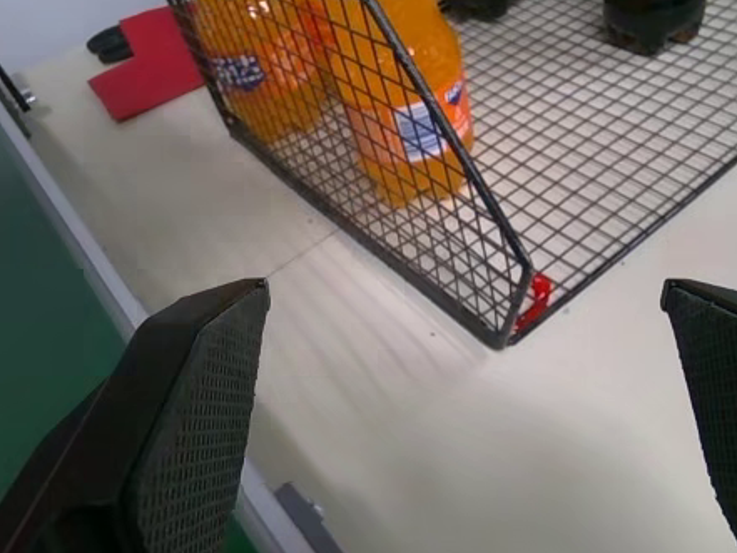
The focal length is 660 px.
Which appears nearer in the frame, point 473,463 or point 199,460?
point 199,460

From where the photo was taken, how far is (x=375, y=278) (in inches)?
12.37

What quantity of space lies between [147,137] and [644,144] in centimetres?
31.5

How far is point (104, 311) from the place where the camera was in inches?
8.87

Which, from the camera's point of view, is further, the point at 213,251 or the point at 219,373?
the point at 213,251

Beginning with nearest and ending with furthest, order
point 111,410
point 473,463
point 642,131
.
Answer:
point 111,410
point 473,463
point 642,131

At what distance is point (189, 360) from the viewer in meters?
0.074

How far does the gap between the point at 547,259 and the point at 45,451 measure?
0.257 metres

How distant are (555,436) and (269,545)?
0.395 feet

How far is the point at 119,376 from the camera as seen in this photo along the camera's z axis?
7.2 cm

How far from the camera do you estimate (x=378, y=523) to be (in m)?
0.233

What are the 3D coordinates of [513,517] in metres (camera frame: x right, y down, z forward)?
(0.049, 0.081, 0.223)

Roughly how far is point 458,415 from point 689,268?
117 mm

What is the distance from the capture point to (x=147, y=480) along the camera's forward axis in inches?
2.47

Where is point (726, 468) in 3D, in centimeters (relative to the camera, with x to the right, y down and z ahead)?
(4.6, 2.5, 8.4)

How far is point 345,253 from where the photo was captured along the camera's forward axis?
331 mm

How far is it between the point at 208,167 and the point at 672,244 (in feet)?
0.882

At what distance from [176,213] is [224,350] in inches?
12.51

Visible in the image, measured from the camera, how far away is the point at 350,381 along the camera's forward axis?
0.911ft

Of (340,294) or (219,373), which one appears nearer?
(219,373)

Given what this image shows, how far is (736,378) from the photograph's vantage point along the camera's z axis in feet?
0.266

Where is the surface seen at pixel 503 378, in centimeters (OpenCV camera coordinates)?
(5.3, 4.0, 26.0)

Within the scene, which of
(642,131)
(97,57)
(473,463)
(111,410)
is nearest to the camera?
(111,410)
